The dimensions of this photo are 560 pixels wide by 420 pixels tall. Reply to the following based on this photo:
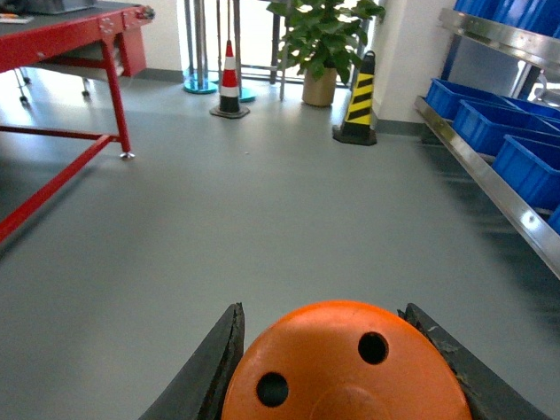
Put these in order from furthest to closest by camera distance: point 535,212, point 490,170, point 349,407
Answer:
point 490,170
point 535,212
point 349,407

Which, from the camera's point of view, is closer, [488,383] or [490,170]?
[488,383]

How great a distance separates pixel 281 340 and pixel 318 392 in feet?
0.04

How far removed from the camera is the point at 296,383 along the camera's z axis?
0.213ft

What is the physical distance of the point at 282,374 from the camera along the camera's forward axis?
0.218 feet

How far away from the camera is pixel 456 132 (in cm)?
208.2

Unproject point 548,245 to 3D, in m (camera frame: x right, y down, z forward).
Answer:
(0.990, 0.132, 1.282)

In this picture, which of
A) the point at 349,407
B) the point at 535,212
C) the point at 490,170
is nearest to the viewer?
the point at 349,407

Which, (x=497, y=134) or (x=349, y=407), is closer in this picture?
(x=349, y=407)

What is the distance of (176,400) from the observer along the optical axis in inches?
2.44

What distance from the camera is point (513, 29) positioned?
63.76 inches

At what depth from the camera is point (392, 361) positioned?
6.6 centimetres

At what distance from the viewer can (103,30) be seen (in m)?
1.84

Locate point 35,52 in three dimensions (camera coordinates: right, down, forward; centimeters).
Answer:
(-94.1, -60.6, 138.3)

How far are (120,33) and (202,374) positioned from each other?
2410mm

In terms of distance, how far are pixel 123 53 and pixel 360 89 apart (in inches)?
63.12

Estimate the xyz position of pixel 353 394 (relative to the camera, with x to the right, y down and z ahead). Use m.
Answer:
(0.013, 0.034, 0.063)

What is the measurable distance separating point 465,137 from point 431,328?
2.24 m

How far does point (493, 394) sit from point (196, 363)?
5.3cm

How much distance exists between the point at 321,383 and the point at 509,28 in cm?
210.3

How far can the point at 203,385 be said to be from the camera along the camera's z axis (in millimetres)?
63

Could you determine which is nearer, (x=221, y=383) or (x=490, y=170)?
(x=221, y=383)

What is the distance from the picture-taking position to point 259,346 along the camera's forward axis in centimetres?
7.0
